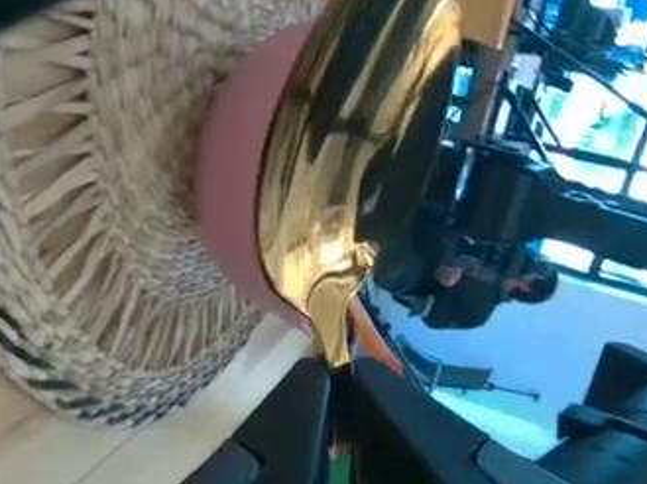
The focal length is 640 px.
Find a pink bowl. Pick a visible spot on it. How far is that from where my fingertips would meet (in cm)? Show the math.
Where the fingertips would meet: at (342, 390), depth ≈ 11.0 cm
Pink bowl: at (246, 99), depth ≈ 25.5 cm
Ahead = object depth − fingertip depth = 25.5 − 11.0 = 14.5 cm
Right of the fingertips ≈ -2.5 cm
Down from the fingertips ≈ -9.1 cm
Distance = √(ahead² + right² + down²) = √(14.5² + (-2.5)² + (-9.1)²) = 17.3 cm
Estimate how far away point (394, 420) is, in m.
0.08
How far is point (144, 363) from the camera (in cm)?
31.6
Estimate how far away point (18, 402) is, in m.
0.24
